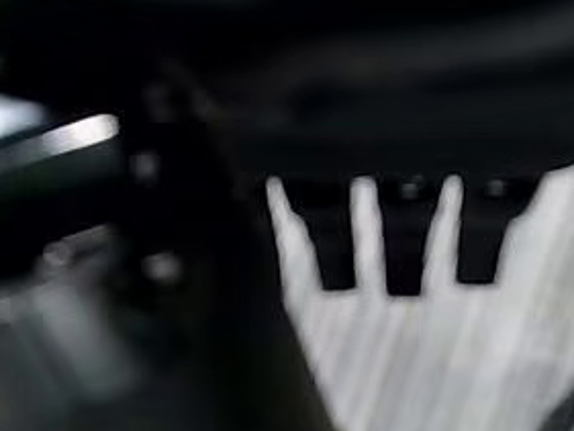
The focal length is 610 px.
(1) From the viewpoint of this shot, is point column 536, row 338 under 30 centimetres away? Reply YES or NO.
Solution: NO
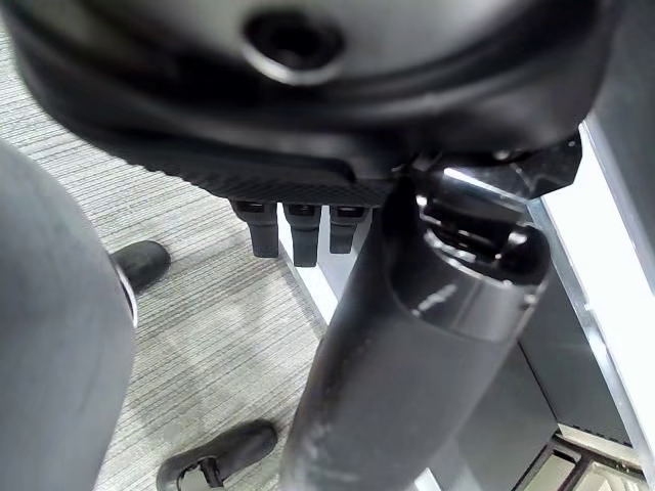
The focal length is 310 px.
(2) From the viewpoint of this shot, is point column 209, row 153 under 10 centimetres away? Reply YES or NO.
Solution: YES
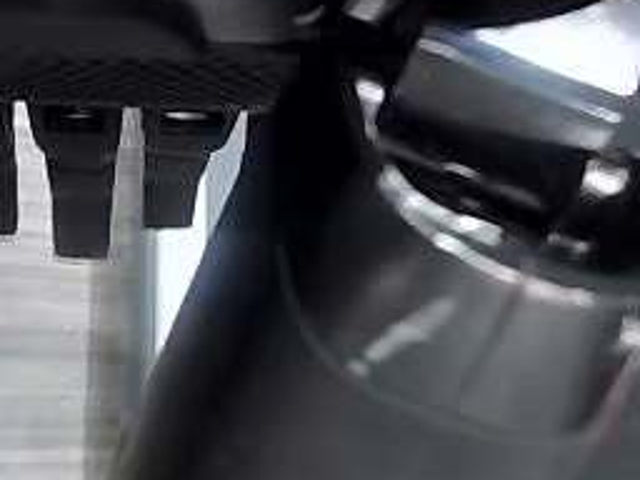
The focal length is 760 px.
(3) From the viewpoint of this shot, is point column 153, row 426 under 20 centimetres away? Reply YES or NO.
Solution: YES
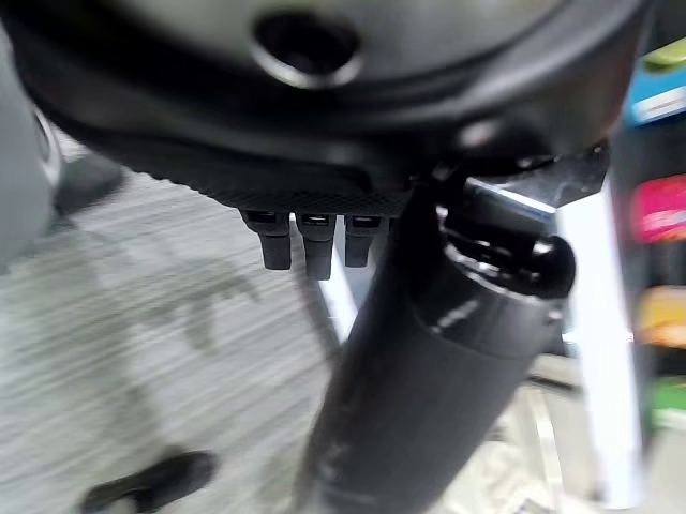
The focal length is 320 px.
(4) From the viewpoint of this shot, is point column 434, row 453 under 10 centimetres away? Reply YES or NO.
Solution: YES
